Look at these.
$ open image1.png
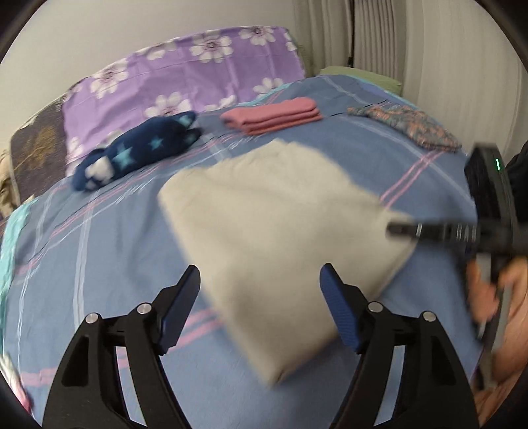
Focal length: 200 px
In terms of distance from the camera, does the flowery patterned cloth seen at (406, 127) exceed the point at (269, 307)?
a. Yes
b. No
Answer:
a
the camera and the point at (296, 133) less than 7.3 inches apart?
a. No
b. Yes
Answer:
a
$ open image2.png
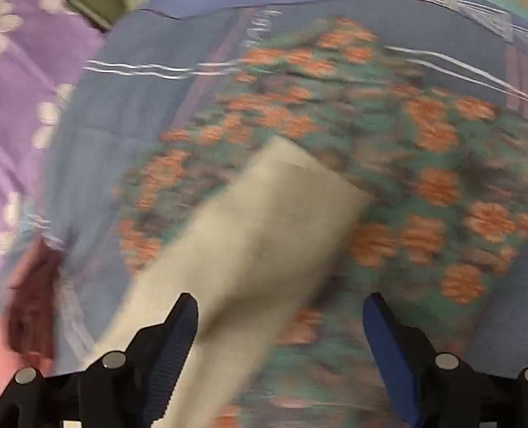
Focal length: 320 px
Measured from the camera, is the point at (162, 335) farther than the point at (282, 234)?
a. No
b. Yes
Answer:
a
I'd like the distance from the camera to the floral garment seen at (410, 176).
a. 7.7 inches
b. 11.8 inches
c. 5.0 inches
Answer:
c
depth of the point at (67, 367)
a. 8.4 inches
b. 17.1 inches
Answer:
a
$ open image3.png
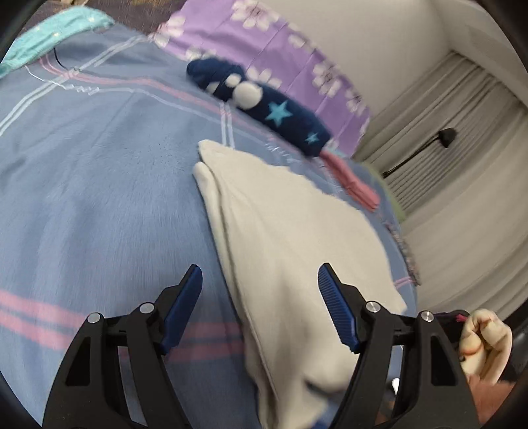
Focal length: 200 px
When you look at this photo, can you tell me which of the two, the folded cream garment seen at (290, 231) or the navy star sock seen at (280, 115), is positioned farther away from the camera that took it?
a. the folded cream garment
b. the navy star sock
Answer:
b
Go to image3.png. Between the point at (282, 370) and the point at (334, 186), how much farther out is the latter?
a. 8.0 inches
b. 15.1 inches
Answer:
b
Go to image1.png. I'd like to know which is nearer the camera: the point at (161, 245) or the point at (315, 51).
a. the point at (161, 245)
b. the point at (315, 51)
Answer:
a
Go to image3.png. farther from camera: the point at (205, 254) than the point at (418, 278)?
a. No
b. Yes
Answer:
a
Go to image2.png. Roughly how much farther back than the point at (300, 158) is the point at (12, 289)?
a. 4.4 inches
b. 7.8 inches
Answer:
a
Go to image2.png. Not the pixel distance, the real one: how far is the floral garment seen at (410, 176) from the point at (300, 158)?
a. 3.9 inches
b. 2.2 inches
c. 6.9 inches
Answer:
b
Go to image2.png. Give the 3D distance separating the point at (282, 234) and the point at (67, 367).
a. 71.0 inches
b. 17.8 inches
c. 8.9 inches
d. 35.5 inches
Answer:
c
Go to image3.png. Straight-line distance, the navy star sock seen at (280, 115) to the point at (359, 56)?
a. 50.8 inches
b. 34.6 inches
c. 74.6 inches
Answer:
a
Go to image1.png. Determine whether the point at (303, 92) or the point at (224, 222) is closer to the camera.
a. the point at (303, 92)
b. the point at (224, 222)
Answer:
b
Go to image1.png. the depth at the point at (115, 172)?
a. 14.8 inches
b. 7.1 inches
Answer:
a
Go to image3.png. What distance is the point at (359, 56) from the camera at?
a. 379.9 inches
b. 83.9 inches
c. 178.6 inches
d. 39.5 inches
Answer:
d
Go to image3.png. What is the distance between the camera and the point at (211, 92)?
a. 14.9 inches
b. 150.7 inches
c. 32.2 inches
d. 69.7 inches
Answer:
a
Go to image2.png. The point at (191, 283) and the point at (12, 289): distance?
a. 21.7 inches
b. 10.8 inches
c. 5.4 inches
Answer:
b
